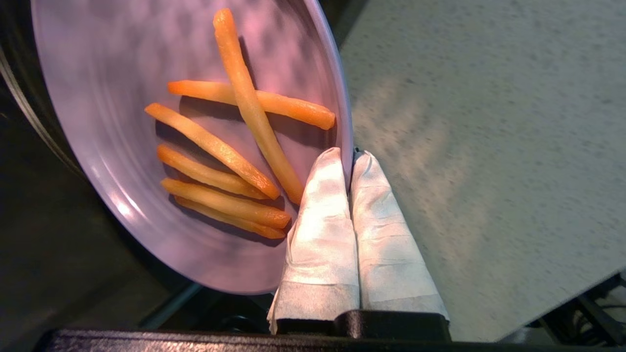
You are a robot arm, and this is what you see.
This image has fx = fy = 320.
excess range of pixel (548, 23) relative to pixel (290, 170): 2.4 cm
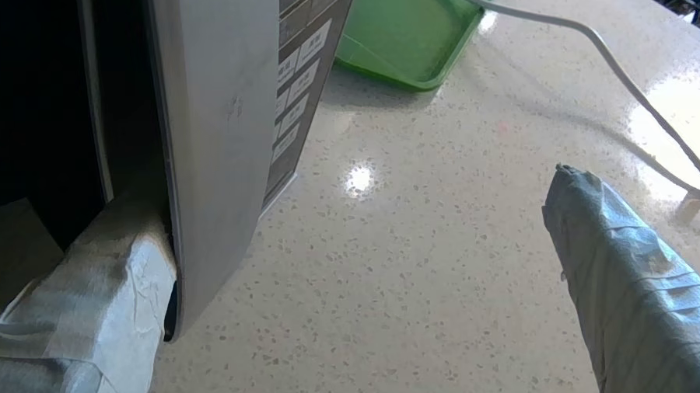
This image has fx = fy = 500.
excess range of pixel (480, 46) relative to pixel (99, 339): 35.3 cm
